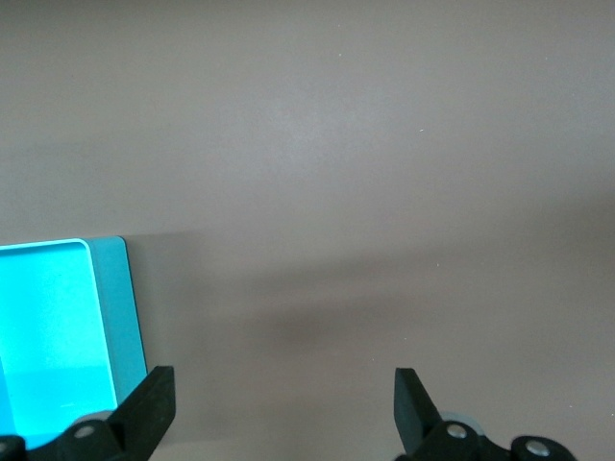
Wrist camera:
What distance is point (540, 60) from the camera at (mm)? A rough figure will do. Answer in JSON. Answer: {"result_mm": 498}
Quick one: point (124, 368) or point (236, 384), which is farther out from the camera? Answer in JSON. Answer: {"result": "point (236, 384)"}
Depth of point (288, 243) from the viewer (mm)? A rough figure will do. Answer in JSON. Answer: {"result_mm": 536}
